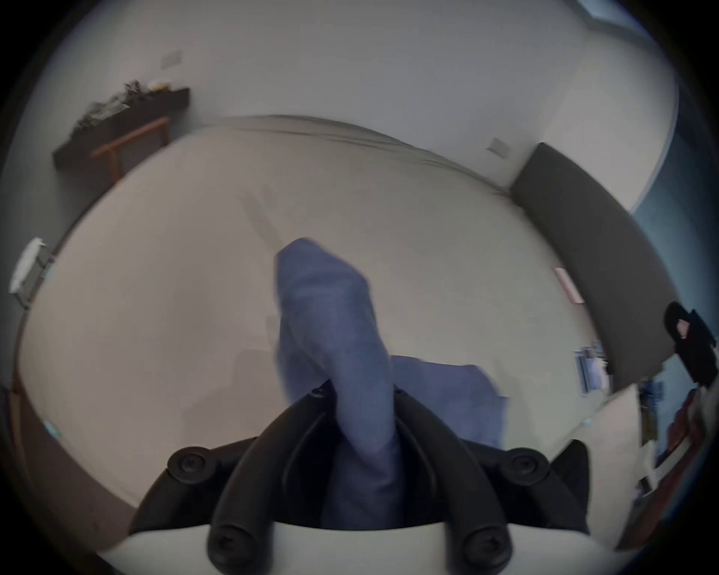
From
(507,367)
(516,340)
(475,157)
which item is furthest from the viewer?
(475,157)

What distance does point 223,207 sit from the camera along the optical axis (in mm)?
371

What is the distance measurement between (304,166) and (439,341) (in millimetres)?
581

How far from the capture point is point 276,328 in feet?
0.872

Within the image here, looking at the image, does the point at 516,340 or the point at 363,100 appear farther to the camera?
the point at 363,100

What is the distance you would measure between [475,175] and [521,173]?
40.2 cm

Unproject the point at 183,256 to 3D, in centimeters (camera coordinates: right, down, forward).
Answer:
(-30.1, -5.5, 28.1)

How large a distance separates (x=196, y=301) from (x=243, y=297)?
2.93 inches

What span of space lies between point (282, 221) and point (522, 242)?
3.007ft

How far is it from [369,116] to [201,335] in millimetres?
1280

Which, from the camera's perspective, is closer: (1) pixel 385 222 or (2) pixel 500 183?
(1) pixel 385 222

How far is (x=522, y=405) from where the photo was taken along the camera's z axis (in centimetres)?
29.5

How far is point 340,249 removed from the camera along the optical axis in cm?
38.4

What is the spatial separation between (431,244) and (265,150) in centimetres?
61.5

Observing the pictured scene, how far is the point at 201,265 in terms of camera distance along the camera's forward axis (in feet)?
0.926

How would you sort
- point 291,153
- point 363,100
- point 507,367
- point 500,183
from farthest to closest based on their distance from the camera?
point 500,183
point 363,100
point 291,153
point 507,367

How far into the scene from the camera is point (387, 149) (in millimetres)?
859

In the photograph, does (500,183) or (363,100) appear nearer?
(363,100)

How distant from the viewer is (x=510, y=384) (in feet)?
1.034

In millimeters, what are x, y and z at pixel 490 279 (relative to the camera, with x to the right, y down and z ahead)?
(334, -24, 478)

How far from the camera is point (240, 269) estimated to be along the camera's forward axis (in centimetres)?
30.0

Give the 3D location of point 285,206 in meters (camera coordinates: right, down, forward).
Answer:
(-0.159, -0.175, 0.417)

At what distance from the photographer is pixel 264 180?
1.514 feet
